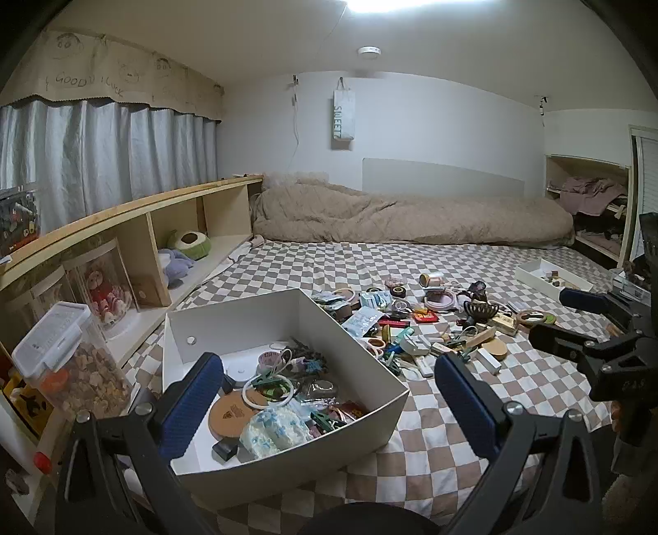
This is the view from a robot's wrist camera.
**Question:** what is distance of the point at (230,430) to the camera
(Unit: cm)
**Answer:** 29 cm

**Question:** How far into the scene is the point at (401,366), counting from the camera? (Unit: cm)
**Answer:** 46 cm

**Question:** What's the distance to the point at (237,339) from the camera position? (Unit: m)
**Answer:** 0.47 m

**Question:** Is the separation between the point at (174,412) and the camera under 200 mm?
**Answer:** Yes

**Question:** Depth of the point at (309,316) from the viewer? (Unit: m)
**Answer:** 0.47 m

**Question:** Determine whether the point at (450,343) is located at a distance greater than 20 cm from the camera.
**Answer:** Yes

